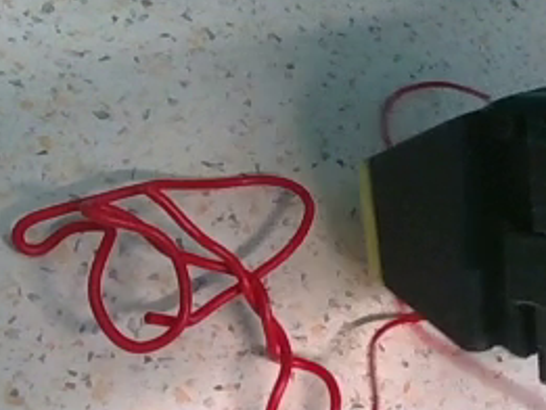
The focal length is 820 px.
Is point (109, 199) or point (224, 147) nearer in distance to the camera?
point (109, 199)

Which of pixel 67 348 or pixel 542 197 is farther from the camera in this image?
pixel 67 348

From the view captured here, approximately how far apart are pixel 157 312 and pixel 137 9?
0.300ft

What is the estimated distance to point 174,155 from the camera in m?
0.238

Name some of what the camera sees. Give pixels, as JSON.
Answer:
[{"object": "red cable", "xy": [193, 275]}]

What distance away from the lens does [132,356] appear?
0.216 meters

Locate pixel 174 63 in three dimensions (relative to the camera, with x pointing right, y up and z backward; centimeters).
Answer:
(-2.9, 4.3, -24.7)

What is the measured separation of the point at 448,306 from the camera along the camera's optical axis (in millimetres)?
203

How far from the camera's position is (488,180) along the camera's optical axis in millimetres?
188

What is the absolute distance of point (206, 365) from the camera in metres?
0.223

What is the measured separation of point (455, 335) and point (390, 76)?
106mm

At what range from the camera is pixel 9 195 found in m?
0.217

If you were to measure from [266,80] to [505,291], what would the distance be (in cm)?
10.5

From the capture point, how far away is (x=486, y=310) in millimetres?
196

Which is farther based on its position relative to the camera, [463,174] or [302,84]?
[302,84]

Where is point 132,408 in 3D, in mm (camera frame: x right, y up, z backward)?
(-35, -51, -212)

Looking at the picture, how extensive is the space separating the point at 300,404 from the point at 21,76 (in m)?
0.118

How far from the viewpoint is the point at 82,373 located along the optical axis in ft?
0.690
